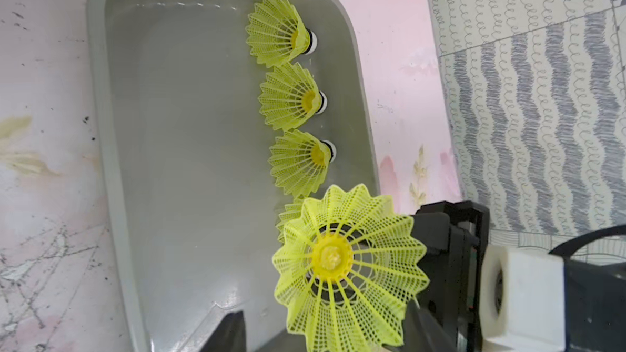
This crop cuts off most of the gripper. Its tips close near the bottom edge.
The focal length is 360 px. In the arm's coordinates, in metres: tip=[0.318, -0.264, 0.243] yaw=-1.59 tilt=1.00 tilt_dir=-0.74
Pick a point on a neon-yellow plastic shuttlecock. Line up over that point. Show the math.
Neon-yellow plastic shuttlecock: at (325, 294)
Going straight down, the gripper lands at: (126, 270)
Offset right in the picture ≈ 0.039 m
Offset up in the picture ≈ -0.001 m
Picture right, in the arm's axes = (cos(yaw), sin(yaw)) = (cos(-1.59), sin(-1.59)) = (-0.019, -1.000)
Picture up, in the arm's axes = (-sin(yaw), cos(yaw)) = (1.000, -0.019)
Move = offset right × picture right + offset up × picture up = 0.039 × (-0.019, -1.000) + (-0.001) × (1.000, -0.019) = (-0.002, -0.039) m
Goal = tip + move = (0.318, -0.264) + (-0.002, -0.039) = (0.316, -0.303) m
Distance to move = √((-0.002)² + (-0.039)²) = 0.039 m
Lined up before moving (within 0.02 m)? 0.039 ≥ 0.02, so no
